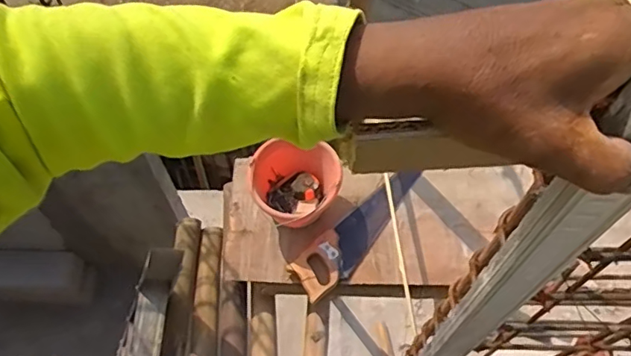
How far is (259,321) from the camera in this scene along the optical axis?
4.739 feet

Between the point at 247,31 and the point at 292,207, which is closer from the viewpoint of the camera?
the point at 247,31

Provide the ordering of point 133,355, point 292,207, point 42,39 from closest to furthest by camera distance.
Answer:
point 42,39 → point 133,355 → point 292,207

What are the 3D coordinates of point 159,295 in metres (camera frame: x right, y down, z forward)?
(-0.419, 0.315, 1.397)

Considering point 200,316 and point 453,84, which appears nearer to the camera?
point 453,84

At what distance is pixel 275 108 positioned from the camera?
0.797ft

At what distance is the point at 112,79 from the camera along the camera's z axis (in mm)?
233

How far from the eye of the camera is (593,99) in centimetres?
21.9

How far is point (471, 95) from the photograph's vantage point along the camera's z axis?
22.0 centimetres

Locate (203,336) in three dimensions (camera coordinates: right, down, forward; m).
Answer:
(-0.304, 0.433, 1.418)

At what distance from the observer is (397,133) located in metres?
0.26

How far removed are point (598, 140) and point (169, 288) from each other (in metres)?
1.31

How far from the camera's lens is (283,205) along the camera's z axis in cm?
150.8

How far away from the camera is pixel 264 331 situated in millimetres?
1428

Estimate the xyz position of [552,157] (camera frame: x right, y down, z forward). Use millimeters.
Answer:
(98, -8, 221)

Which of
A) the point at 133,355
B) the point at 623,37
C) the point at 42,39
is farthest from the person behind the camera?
the point at 133,355

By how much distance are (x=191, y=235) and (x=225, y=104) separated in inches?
54.58

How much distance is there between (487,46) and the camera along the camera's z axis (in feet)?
0.71

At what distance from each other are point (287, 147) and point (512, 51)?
4.118 ft

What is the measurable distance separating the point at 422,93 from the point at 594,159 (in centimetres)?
7.4

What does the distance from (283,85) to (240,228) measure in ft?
4.26

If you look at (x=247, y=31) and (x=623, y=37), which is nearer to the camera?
(x=623, y=37)

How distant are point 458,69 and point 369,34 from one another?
0.141ft
